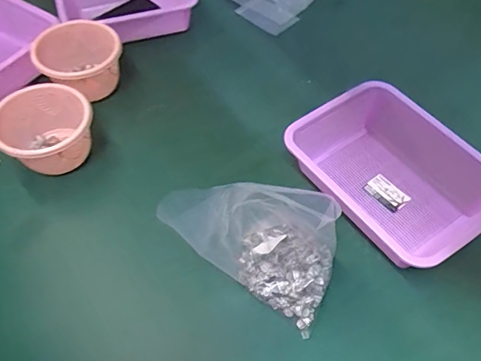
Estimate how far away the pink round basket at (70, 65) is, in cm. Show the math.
Opposite edges: (30, 51), (122, 51)
Physical size ≈ 16.2 cm
Size in pixels = 122 − 30 = 92 px
Focal length ≈ 430 px
Distance = focal length × physical size ÷ size in pixels = 430 × 16.2 ÷ 92 = 75.7 cm
